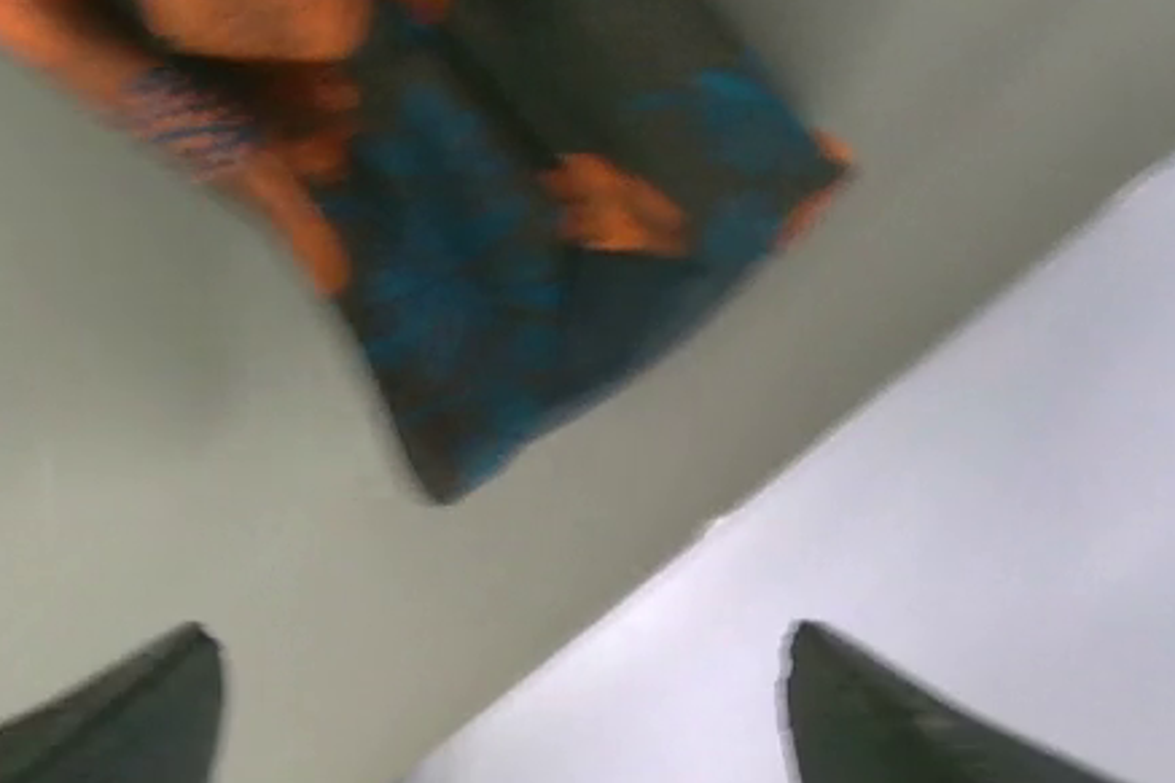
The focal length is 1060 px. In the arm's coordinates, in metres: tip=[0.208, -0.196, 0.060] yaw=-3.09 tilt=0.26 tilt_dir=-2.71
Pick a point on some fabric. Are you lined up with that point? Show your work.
Fabric: at (450, 60)
Where the gripper would land: (436, 426)
Error right in the image: about 0.003 m
Error up in the image: about 0.066 m
Image right, in the arm's axes = (cos(yaw), sin(yaw)) = (cos(-3.09), sin(-3.09)) = (-0.999, -0.052)
Image up, in the arm's axes = (-sin(yaw), cos(yaw)) = (0.052, -0.999)
Move = error right * image right + error up * image up = 0.003 * (-0.999, -0.052) + 0.066 * (0.052, -0.999) = (0.000, -0.066) m
Goal = tip + move = (0.208, -0.196) + (0.000, -0.066) = (0.208, -0.262) m
Length of the move = sqrt(0.000^2 + (-0.066)^2) = 0.066 m
Lined up (within 0.02 m)? 0.066 >= 0.02, so no
